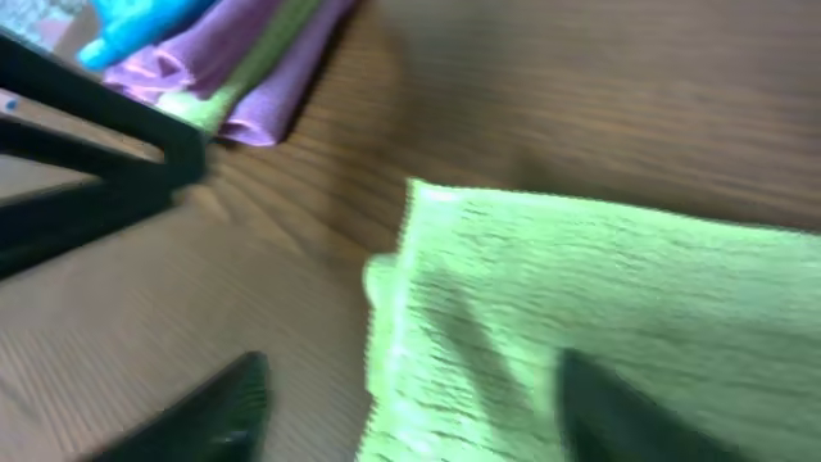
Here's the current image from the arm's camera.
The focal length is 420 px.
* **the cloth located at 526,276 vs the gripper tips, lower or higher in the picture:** higher
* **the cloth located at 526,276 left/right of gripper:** right
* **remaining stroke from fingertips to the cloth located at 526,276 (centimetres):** 4
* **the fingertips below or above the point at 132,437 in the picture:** above
